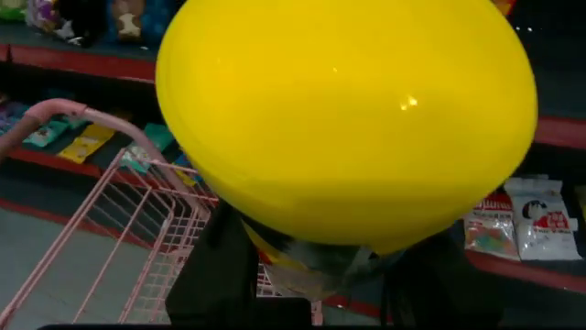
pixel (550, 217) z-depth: 75.5 centimeters
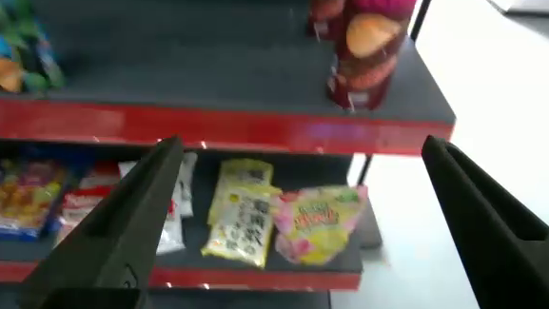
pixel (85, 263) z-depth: 7.0 centimeters
